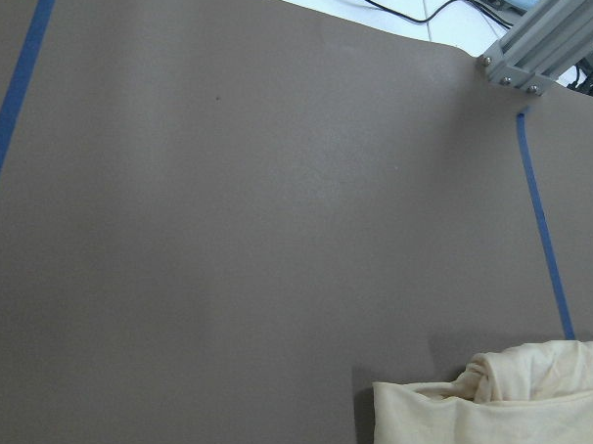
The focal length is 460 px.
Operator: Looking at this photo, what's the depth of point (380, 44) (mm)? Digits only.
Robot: 402
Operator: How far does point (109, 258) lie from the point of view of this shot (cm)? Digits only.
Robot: 25
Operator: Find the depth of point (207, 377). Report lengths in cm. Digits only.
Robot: 24
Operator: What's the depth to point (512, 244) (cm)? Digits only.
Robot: 36
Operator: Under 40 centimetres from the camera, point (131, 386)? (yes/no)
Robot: Yes
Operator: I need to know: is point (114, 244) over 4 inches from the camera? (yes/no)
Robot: Yes
